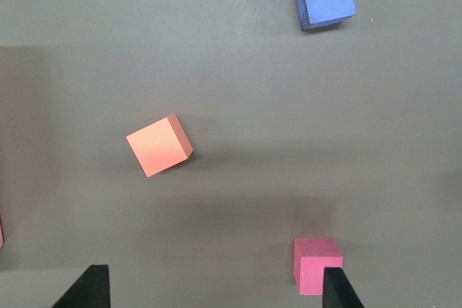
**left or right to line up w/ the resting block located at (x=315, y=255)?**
right

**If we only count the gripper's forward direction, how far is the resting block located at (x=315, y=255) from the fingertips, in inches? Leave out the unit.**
13.0

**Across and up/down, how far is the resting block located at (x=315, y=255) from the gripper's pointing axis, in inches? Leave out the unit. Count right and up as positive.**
4.5, -5.1

